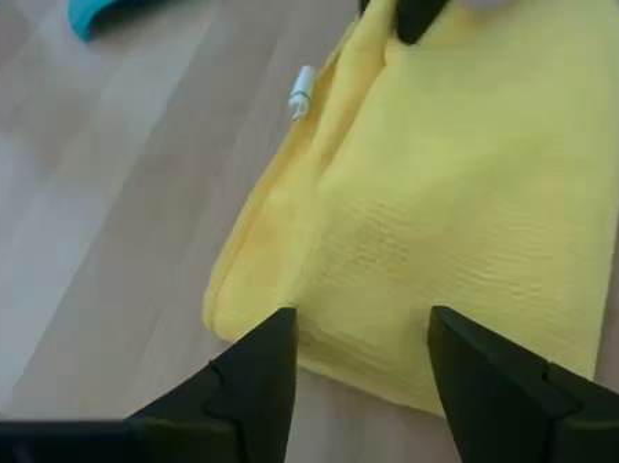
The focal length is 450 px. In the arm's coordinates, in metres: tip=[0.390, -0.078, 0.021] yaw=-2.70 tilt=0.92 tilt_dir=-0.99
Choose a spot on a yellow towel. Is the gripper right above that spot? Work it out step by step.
Yellow towel: pixel (433, 200)
Going straight down, the gripper lands at: (368, 336)
Error right in the image ≈ 0.021 m
Error up in the image ≈ 0.033 m
Image right, in the arm's axes = (cos(yaw), sin(yaw)) = (cos(-2.70), sin(-2.70)) = (-0.904, -0.427)
Image up, in the arm's axes = (-sin(yaw), cos(yaw)) = (0.427, -0.904)
Move = error right × image right + error up × image up = 0.021 × (-0.904, -0.427) + 0.033 × (0.427, -0.904) = (-0.005, -0.039) m
New position = tip + move = (0.390, -0.078) + (-0.005, -0.039) = (0.385, -0.117) m
Distance to move = √((-0.005)² + (-0.039)²) = 0.039 m
Lined up (within 0.02 m)? 0.039 ≥ 0.02, so no
